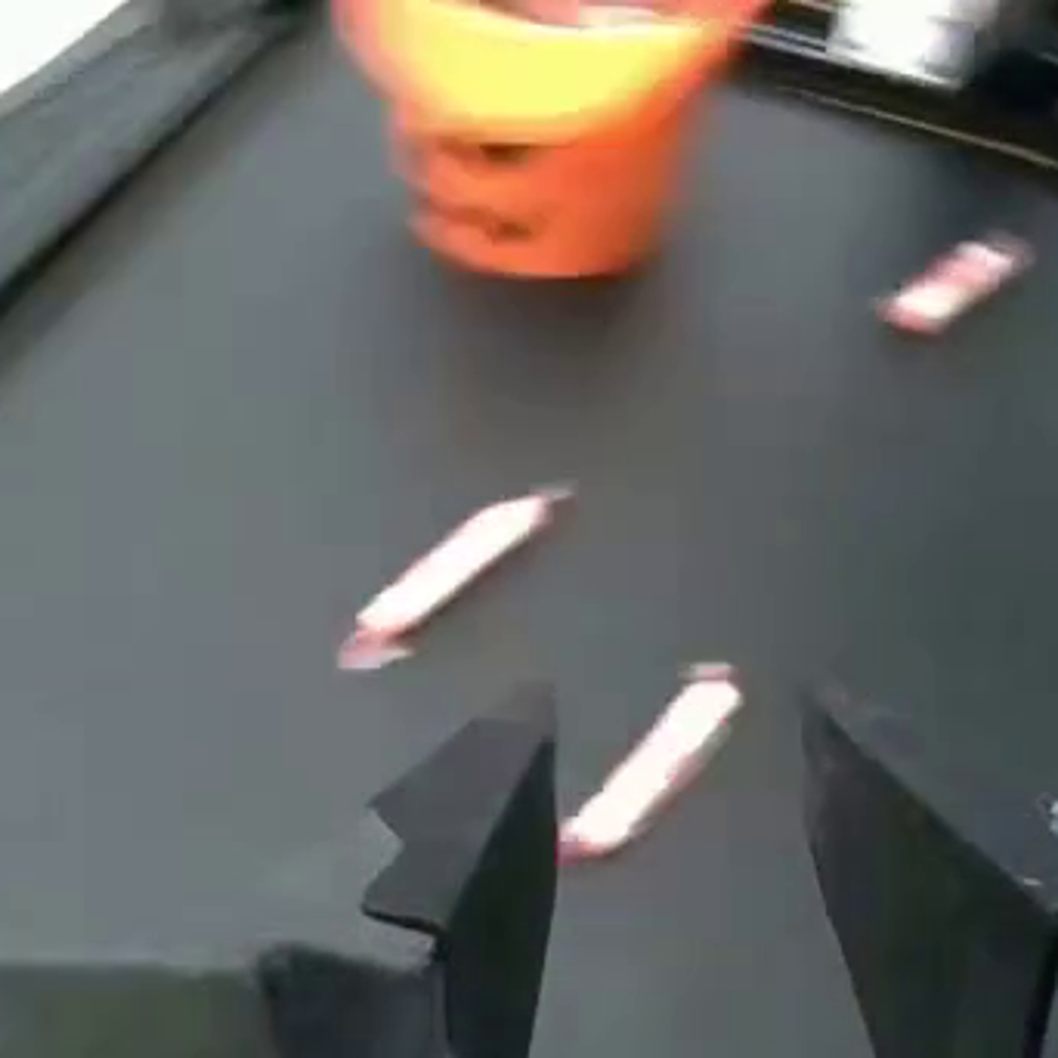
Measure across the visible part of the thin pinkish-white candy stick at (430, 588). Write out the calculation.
Real span ≈ 8.8 cm
Opposite edges: (346, 666), (534, 492)
Apparent span = sqrt((534 - 346)^2 + (666 - 492)^2) = 256 px
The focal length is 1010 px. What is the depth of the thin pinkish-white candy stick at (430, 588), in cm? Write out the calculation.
Depth = focal length * real span / apparent span = 1010 * 8.8 / 256 = 34.7 cm
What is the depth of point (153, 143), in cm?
43.9
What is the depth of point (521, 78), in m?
0.34
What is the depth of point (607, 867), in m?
0.29
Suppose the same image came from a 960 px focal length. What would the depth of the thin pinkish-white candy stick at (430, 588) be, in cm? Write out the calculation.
Depth = focal length * real span / apparent span = 960 * 8.8 / 256 = 33.0 cm
